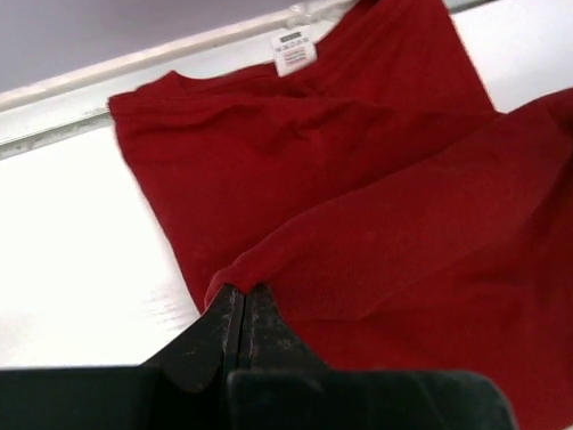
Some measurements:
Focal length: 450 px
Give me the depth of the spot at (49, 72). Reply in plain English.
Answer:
It's about 259 millimetres away.
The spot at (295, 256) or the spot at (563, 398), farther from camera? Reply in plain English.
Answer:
The more distant is the spot at (563, 398).
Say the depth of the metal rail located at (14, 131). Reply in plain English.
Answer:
The camera is 251 millimetres from the metal rail located at (14, 131).
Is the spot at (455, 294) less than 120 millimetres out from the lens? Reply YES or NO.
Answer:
NO
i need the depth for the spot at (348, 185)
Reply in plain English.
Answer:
Somewhere near 253 millimetres.
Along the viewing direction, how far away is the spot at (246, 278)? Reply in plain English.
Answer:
140 millimetres from the camera.
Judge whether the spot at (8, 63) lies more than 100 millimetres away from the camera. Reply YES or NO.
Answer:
YES
